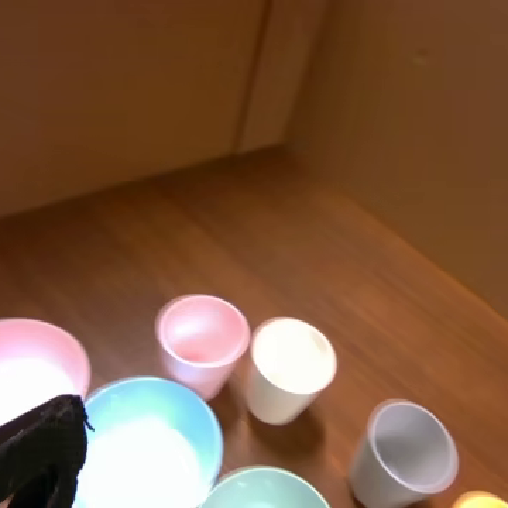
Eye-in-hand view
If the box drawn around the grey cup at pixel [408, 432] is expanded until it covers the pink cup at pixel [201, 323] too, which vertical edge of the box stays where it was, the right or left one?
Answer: right
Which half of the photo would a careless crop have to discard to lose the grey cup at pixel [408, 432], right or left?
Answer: right
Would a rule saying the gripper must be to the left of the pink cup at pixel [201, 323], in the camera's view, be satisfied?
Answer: no
